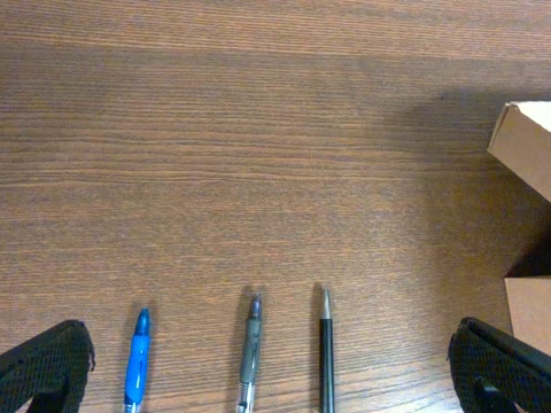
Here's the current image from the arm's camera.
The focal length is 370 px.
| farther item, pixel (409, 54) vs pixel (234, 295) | pixel (409, 54) |
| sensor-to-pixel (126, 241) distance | 10.0 inches |
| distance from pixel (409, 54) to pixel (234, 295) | 9.5 inches |
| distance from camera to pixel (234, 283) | 10.1 inches |
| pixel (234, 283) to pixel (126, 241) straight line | 3.1 inches |
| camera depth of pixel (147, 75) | 10.9 inches |
